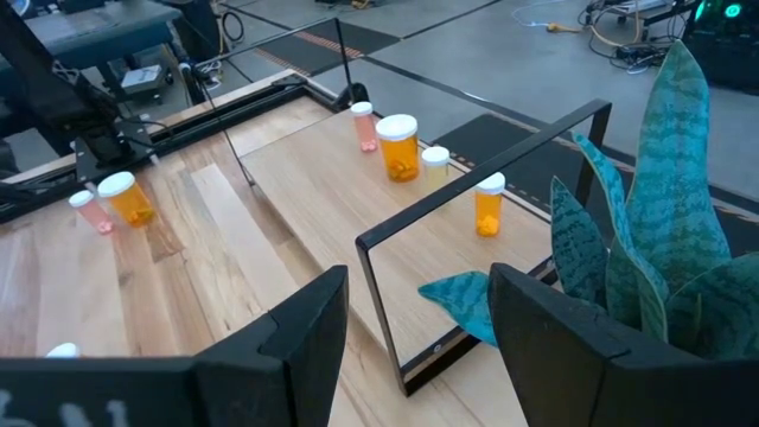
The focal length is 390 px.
Prompt: Give an estimate of the distance between the small pink bottle @ (83, 202) and the small pinkish bottle @ (362, 110). I need it in centimeters. Tell me briefly.
Response: roughly 39.2 cm

Prompt: What's the actual width across the small orange bottle @ (120, 190) in centimeters? Tell me briefly.
Response: Around 4.2 cm, I'd say.

